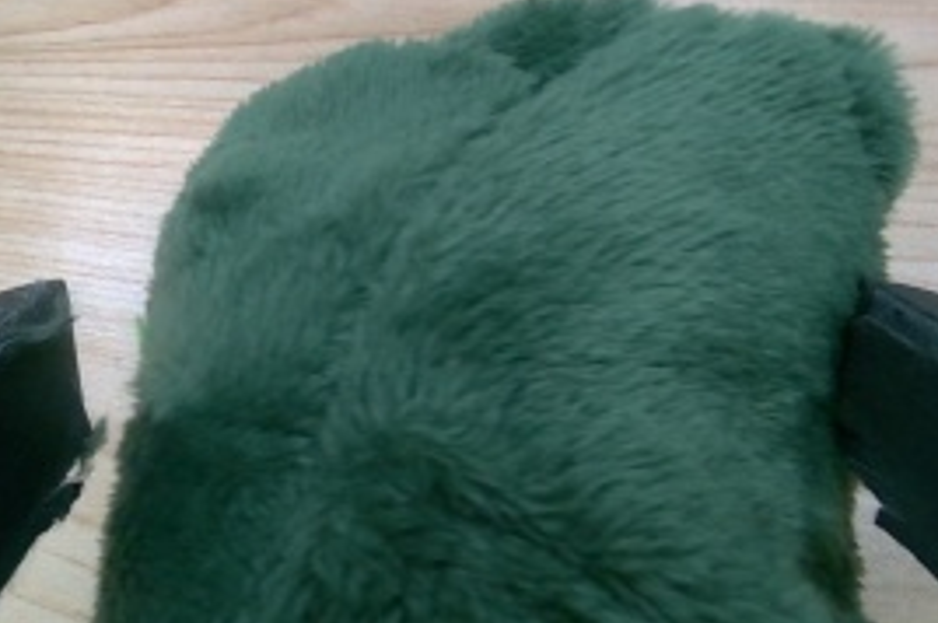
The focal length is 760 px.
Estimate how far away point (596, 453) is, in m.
0.066
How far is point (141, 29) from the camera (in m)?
0.186
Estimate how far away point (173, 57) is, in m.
0.182
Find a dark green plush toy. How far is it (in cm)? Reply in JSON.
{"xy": [481, 470], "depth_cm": 6.6}
